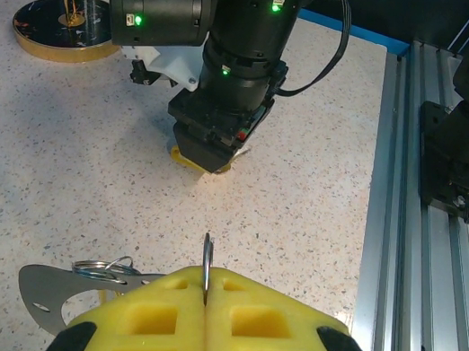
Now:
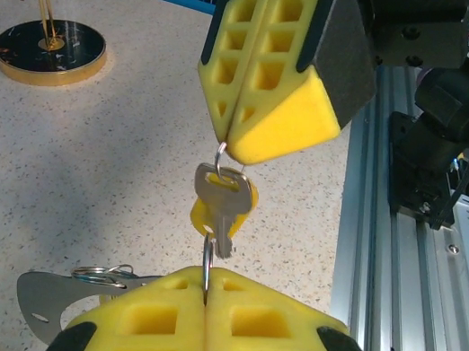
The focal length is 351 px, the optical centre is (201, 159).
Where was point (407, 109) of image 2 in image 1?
[439, 99]
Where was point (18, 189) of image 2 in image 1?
[35, 165]
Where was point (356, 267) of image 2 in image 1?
[384, 259]
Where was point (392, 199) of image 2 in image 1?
[423, 192]
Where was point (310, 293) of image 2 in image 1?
[336, 284]
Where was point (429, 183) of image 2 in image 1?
[464, 176]
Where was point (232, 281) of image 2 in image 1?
on the gripper
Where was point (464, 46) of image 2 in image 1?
moved
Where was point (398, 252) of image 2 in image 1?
[429, 247]
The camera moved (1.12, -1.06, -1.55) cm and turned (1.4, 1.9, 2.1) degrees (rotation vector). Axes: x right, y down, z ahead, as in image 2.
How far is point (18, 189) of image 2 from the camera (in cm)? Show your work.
Match in image 1: (35, 165)
Lens distortion: small
Corrected for the turn = (35, 165) rotated by (-1.4, -1.9, -2.1) degrees = (21, 180)
Parallax in y = 180 - 189 = -9 px, too small to triangulate
Depth by eye ≈ 35.5 cm
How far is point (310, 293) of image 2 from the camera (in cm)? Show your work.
Match in image 1: (336, 284)
Lens distortion: small
Corrected for the turn = (336, 284) rotated by (-1.4, -1.9, -2.1) degrees = (329, 287)
Parallax in x = 329 - 310 = 19 px
Pixels from centre = 329 - 201 = 128 px
Depth = (focal length · move right - pixels from centre · move ahead) / parallax = (351 · 1.12 - 128 · (-1.55)) / 19 = (393.12 - (-198.4)) / 19 = 591.52 / 19 = 31.1 cm
